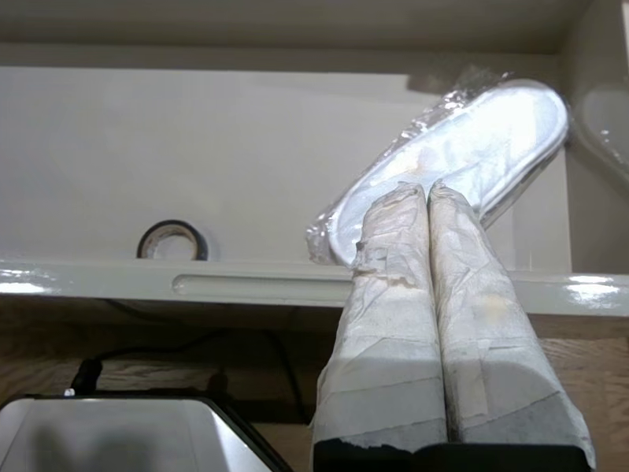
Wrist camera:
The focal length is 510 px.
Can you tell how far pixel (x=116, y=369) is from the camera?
about 90.3 centimeters
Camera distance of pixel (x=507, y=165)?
about 45.7 centimeters
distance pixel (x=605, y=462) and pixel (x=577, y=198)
about 54.7 centimeters
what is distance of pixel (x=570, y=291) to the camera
about 27.5 centimeters
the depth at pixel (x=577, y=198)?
about 46.3 centimeters
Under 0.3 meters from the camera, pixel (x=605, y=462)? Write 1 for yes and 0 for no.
0
